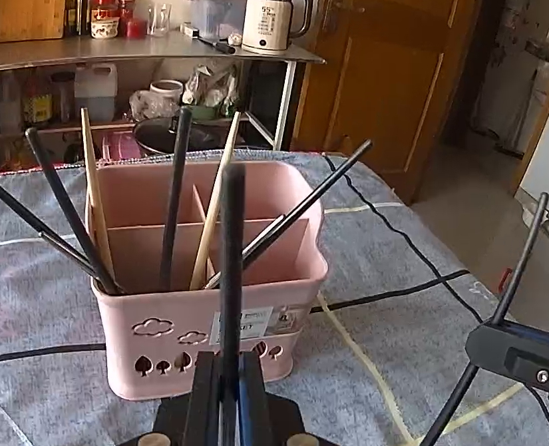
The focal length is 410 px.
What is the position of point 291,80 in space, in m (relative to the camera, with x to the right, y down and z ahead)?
(0.062, -0.472, 1.298)

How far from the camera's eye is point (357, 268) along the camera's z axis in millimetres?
441

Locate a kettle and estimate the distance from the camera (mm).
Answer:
(276,16), 1152 mm

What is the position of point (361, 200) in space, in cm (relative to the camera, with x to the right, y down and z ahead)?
(12.3, -3.2, 57.4)

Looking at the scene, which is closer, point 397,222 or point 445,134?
point 397,222

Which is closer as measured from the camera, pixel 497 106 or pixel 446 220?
pixel 446 220

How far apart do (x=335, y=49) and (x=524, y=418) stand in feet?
4.502

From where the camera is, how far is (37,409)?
239mm

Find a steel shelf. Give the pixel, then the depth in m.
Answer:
(130, 49), 1.117 m

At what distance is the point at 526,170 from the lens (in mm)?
2549

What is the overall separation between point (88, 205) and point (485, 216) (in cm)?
249.9

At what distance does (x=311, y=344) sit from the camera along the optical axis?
1.140ft

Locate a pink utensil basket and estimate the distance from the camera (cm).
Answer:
[156,319], 23.5 cm

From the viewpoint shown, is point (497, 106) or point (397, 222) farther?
point (497, 106)

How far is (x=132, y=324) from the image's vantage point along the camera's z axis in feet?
0.752

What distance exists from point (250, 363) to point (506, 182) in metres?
3.345

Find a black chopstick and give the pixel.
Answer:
(233, 245)

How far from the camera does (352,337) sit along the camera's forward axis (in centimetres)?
36.1

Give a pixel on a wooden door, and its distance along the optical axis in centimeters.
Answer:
(396, 12), 140.4 centimeters

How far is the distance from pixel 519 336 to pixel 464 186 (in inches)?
106.62

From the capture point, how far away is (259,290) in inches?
9.61

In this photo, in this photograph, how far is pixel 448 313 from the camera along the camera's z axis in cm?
40.9
